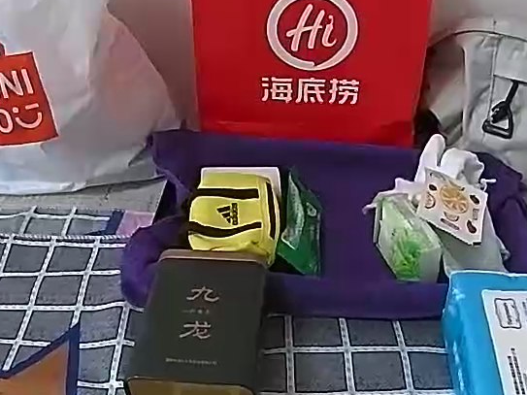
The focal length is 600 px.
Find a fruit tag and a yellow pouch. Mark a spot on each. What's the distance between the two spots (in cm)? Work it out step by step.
Fruit tag: at (449, 192), depth: about 50.4 cm
Yellow pouch: at (231, 216), depth: about 48.7 cm
Offset in the image plane: about 18.8 cm
Depth offset = 50.4 - 48.7 = 1.7 cm
Total distance = sqrt(offset in the image plane^2 + depth offset^2) = sqrt(18.8^2 + 1.7^2) = 18.9 cm
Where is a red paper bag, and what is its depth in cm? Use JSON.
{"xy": [313, 17], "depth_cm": 52.5}
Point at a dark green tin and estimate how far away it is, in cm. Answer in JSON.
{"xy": [197, 345], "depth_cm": 36.2}
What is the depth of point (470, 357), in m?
0.38
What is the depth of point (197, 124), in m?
0.64
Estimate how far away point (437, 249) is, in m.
0.46
